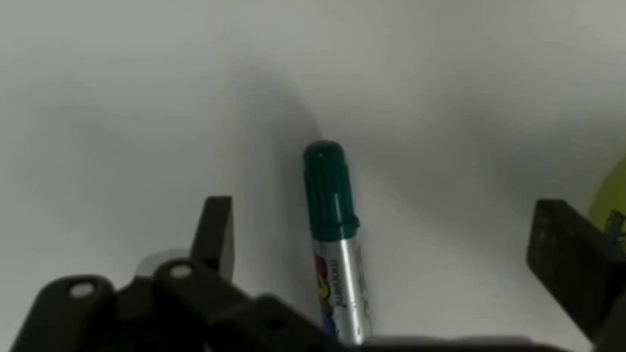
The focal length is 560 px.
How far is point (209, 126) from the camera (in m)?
0.20
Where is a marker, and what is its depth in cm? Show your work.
Position in the image: (334, 222)
Edge pixels: (312, 245), (356, 240)
Apparent size = √((356 − 312)² + (245 − 240)²) = 44 px
True size ≈ 1.6 cm
Depth = focal length × true size ÷ apparent size = 560 × 1.6 ÷ 44 = 20.4 cm
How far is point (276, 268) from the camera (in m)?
0.21
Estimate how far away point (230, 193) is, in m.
0.21
